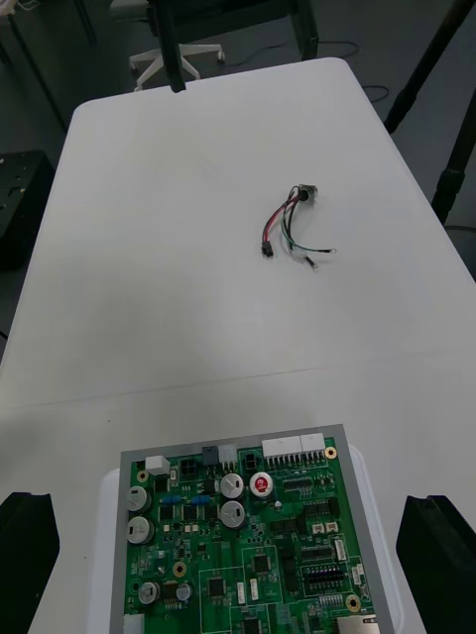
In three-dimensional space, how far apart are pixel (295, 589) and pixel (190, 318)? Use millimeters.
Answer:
378 mm
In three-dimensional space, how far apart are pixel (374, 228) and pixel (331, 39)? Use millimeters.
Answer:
3063 mm
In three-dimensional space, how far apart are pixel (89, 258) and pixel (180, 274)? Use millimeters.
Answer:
182 mm
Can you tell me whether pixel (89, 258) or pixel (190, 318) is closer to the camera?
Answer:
pixel (190, 318)
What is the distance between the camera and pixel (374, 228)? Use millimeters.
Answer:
641 mm
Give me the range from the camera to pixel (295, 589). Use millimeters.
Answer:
273 mm
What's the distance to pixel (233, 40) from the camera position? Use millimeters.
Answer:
3109 mm
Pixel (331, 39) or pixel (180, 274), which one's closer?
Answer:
pixel (180, 274)
